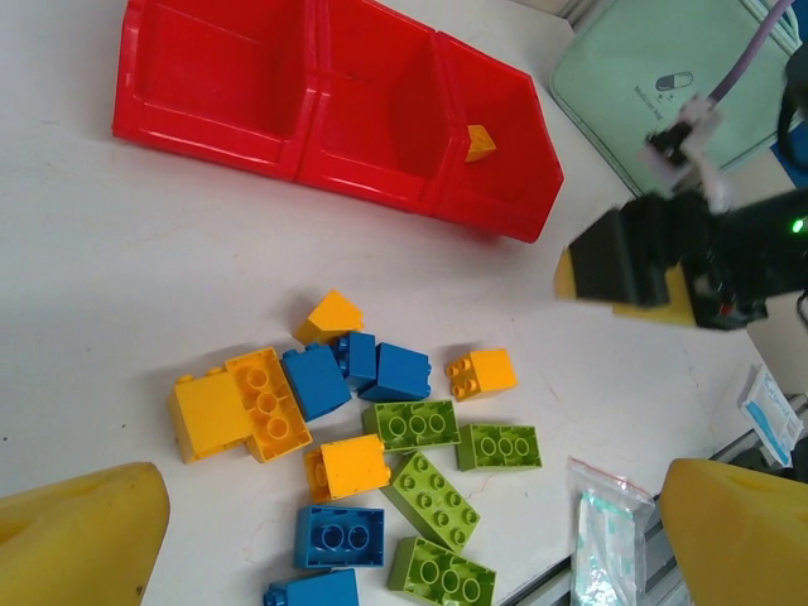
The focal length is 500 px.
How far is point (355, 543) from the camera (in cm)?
29.0
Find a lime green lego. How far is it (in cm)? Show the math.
Position in the image: (408, 426)
Endpoints: (409, 403), (412, 448)
Size in the image = √((412 − 409)² + (448 − 403)²) = 45 px
True size ≈ 3.0 cm
Depth = focal length × true size ÷ size in the image = 500 × 3.0 ÷ 45 = 33.3 cm
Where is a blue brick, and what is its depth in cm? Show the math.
Position in the image: (335, 537)
Endpoints: (296, 537), (383, 537)
Size in the image = 383 − 296 = 87 px
True size ≈ 5.2 cm
Depth = focal length × true size ÷ size in the image = 500 × 5.2 ÷ 87 = 29.9 cm
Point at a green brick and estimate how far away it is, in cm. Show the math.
Position in the image: (419, 489)
Endpoints: (397, 467), (466, 541)
Size in the image = √((466 − 397)² + (541 − 467)²) = 101 px
True size ≈ 6.5 cm
Depth = focal length × true size ÷ size in the image = 500 × 6.5 ÷ 101 = 32.2 cm
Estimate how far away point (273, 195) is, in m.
0.383
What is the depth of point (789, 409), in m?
0.638
